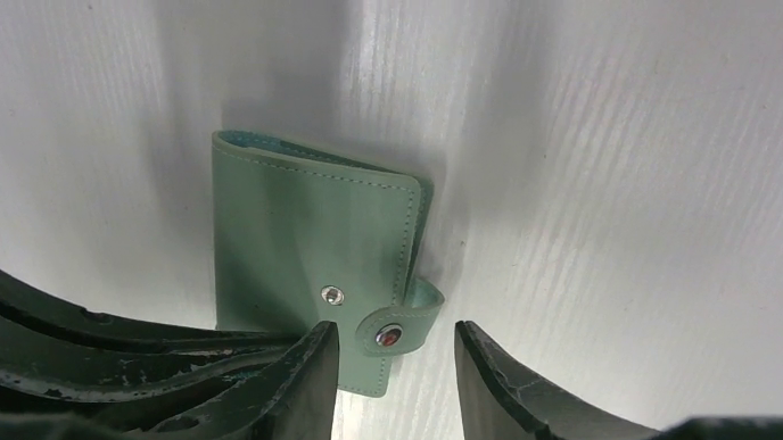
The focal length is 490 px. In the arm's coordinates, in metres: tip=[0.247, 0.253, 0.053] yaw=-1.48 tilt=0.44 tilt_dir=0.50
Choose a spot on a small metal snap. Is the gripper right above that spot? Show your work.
Small metal snap: at (387, 335)
Going straight down, the gripper lands at: (413, 275)
Error right in the picture: about -0.009 m
Error up in the picture: about -0.024 m
Picture right, in the arm's axes = (cos(yaw), sin(yaw)) = (cos(-1.48), sin(-1.48)) = (0.091, -0.996)
Picture up, in the arm's axes = (-sin(yaw), cos(yaw)) = (0.996, 0.091)
Move = error right * picture right + error up * picture up = -0.009 * (0.091, -0.996) + (-0.024) * (0.996, 0.091) = (-0.025, 0.007) m
Target = tip + move = (0.247, 0.253) + (-0.025, 0.007) = (0.222, 0.260) m
Length of the move = sqrt((-0.025)^2 + 0.007^2) = 0.026 m
Lined up (within 0.02 m)? 0.026 >= 0.02, so no
